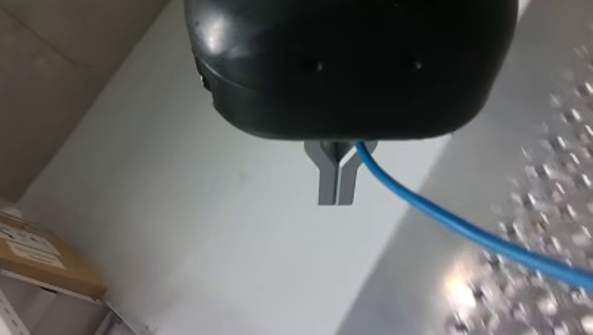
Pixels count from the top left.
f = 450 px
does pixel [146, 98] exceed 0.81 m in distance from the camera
yes
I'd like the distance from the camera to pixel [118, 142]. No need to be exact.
around 1.9 m
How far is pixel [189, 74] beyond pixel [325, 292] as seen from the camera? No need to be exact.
around 0.8 m
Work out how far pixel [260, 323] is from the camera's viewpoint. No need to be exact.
around 1.1 m
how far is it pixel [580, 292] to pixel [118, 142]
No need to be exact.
around 1.9 m
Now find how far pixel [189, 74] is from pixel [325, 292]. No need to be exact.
around 1.2 m
